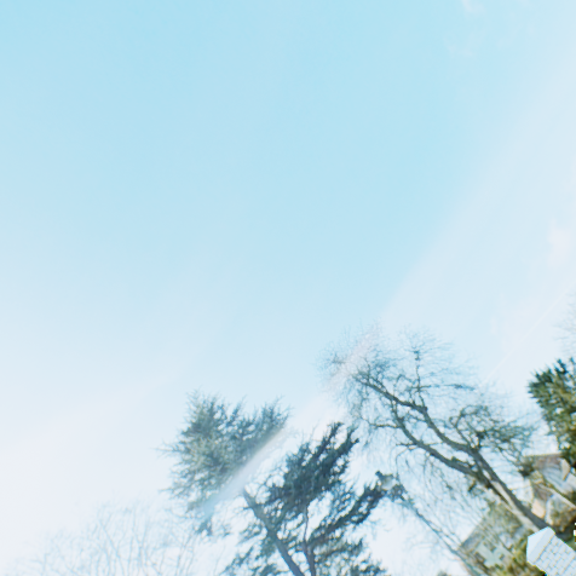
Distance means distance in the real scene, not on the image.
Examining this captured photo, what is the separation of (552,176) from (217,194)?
176 ft

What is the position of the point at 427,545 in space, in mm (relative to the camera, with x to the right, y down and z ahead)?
(21254, 39165, 53868)

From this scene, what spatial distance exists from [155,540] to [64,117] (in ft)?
213

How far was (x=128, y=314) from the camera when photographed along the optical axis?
2688 inches

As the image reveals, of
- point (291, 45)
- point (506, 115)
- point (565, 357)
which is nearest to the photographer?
point (565, 357)

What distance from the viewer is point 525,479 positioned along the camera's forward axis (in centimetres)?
5241

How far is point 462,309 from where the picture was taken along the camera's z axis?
6328 centimetres

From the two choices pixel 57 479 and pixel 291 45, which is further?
pixel 291 45

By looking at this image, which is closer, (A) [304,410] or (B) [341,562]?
(B) [341,562]

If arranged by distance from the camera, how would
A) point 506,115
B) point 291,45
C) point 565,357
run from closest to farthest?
point 565,357, point 506,115, point 291,45

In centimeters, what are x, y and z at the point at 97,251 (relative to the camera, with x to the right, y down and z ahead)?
(-3069, -558, 6715)

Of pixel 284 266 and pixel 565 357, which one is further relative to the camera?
pixel 284 266

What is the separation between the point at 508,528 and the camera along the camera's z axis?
166 ft

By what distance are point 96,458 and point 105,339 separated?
735 inches

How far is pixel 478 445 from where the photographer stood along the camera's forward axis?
188ft

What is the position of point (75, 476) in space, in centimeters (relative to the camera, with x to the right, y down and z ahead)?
(-3182, 2869, 5935)

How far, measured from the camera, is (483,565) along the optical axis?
49766 millimetres

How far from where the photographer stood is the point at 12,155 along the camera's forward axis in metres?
62.1

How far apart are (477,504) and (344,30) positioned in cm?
7501

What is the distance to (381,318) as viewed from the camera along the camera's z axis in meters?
67.7

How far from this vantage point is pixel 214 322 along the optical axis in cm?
7053

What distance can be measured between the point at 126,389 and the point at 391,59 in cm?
6733

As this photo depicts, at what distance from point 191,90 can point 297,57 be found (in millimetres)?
17398
